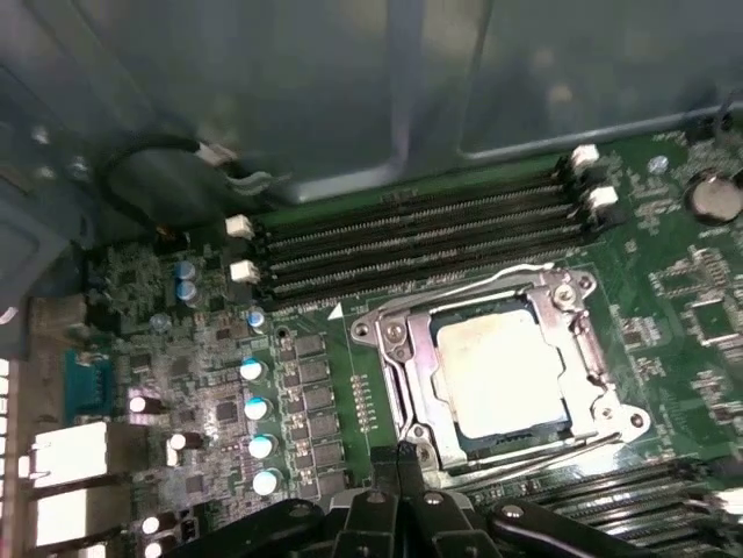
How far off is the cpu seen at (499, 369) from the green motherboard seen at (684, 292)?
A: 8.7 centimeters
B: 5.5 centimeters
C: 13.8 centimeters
A
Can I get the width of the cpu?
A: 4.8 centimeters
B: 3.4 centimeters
A
